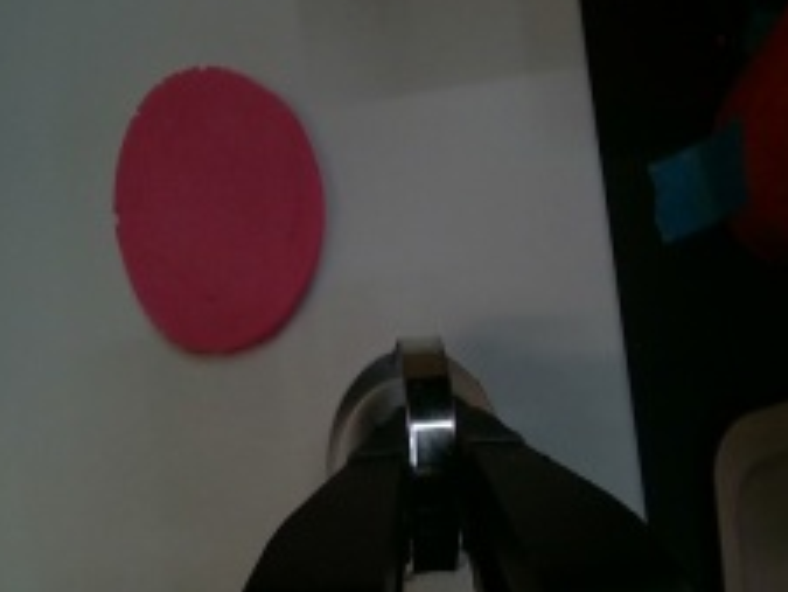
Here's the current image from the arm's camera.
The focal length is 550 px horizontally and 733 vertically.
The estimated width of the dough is 0.081 m.
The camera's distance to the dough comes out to 0.206 m.
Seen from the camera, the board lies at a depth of 0.213 m.
